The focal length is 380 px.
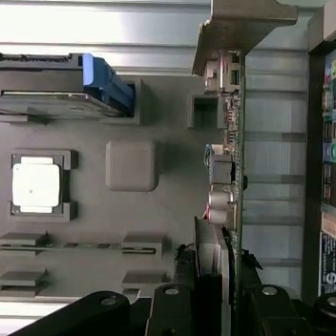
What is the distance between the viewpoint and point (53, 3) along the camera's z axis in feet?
1.175

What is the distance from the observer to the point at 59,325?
0.092 m

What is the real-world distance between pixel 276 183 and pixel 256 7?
0.265 meters

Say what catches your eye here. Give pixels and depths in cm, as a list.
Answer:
- gpu [227,174]: 14.4 cm

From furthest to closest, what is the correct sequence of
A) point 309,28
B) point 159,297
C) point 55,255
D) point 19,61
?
point 55,255 → point 309,28 → point 19,61 → point 159,297

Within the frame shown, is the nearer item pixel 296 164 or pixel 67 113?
pixel 67 113

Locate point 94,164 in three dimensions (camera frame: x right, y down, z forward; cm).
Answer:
(-6.8, -0.4, 35.7)

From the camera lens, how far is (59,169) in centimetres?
34.4

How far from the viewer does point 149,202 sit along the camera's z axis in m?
0.356

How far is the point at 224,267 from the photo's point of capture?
0.126 meters

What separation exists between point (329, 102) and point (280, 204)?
0.345ft

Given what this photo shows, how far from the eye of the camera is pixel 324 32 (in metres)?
0.288

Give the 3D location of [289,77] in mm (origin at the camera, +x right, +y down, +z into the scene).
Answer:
(115, -86, 345)

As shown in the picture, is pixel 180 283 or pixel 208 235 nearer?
pixel 180 283

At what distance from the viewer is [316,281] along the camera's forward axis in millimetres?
338

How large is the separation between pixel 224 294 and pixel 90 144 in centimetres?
25.7

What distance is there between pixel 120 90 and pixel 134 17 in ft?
0.400

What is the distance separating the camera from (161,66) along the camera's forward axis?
1.158 feet
